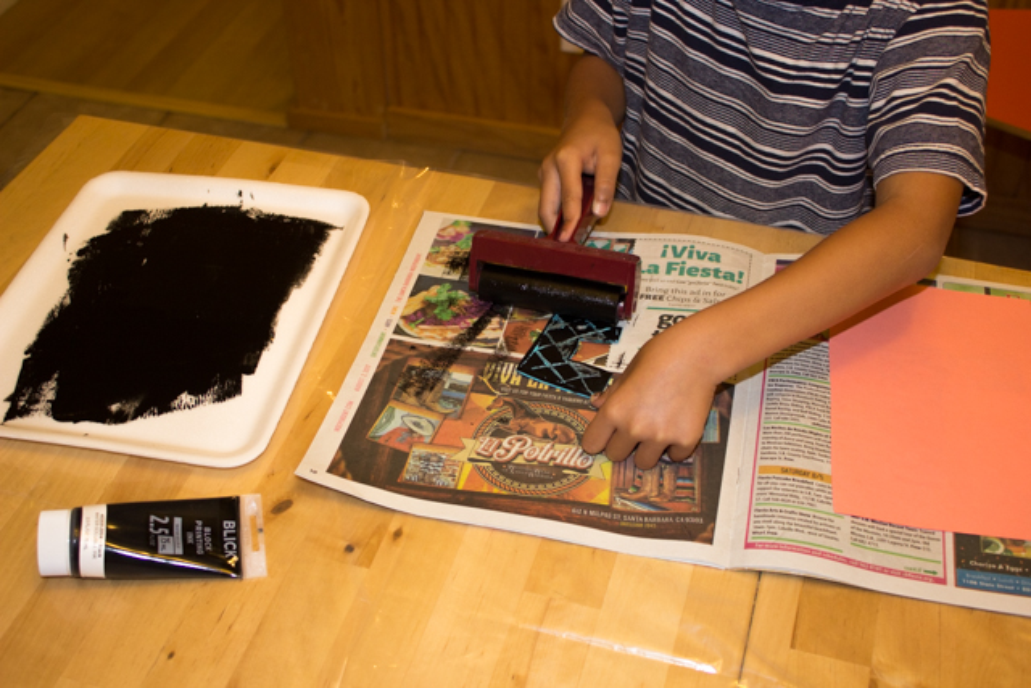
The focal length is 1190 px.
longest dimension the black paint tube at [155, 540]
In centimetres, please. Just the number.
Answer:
13.8
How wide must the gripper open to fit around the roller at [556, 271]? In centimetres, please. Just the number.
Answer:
12.3
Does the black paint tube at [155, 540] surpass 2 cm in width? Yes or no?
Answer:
yes
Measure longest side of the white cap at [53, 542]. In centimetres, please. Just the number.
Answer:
3.8
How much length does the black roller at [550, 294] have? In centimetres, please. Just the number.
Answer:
9.9
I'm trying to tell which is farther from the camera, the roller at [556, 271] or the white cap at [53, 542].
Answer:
roller
